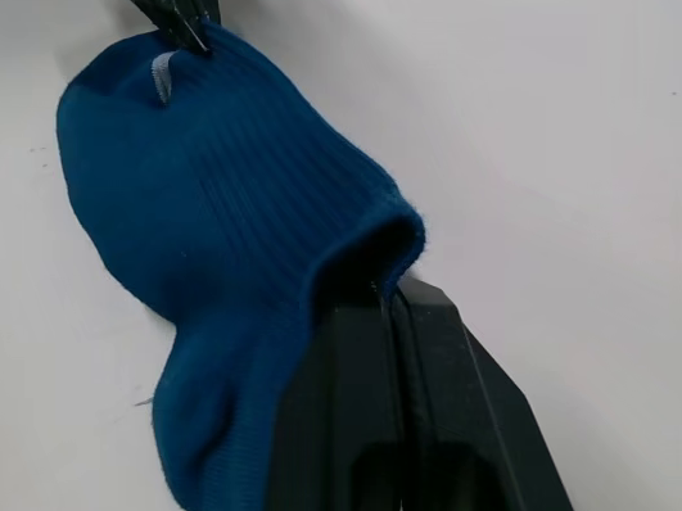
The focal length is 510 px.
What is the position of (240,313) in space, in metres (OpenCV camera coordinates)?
(-0.026, 0.015, 0.130)

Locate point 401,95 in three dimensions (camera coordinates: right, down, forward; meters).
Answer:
(0.023, -0.061, 0.191)

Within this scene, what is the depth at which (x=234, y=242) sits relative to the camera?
0.133 m

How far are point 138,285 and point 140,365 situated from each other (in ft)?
0.073

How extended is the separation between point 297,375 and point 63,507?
9.5 centimetres

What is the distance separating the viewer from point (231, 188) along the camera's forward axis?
0.141 meters

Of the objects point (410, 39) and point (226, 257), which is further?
point (410, 39)

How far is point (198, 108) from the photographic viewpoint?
172 mm

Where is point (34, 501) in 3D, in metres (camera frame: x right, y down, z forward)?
(-0.076, 0.061, 0.126)

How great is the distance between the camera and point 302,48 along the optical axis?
212 millimetres

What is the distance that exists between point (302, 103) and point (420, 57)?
80mm

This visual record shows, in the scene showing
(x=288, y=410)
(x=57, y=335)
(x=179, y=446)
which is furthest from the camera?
(x=57, y=335)

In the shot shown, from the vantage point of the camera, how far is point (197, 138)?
0.525 ft

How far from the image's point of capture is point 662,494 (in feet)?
0.384

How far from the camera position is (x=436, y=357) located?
0.066 meters

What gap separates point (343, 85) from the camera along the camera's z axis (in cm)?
19.6

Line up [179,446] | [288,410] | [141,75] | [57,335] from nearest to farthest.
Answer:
[288,410], [179,446], [57,335], [141,75]

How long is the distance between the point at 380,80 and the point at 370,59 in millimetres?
14

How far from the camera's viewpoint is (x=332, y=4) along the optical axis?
0.228 m

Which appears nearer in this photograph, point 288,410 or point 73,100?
point 288,410

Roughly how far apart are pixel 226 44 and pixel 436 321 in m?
0.145

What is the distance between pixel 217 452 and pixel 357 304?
6.3cm

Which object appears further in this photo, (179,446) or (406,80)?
(406,80)
